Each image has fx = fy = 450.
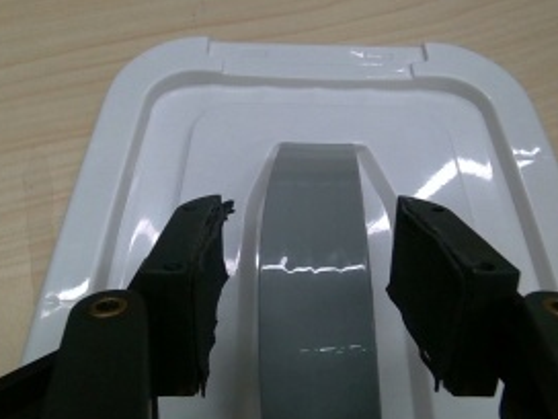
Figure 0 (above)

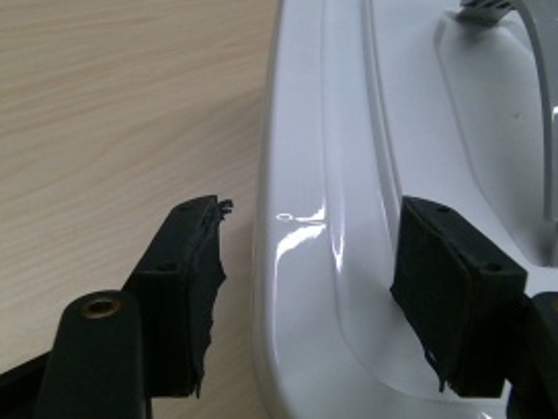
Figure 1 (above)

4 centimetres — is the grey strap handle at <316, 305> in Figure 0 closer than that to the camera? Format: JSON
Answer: {"result": false}
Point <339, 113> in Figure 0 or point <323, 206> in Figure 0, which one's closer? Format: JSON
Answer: {"result": "point <323, 206> in Figure 0"}
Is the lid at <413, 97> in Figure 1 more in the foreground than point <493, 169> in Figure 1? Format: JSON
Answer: {"result": false}
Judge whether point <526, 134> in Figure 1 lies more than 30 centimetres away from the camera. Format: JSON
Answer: {"result": false}
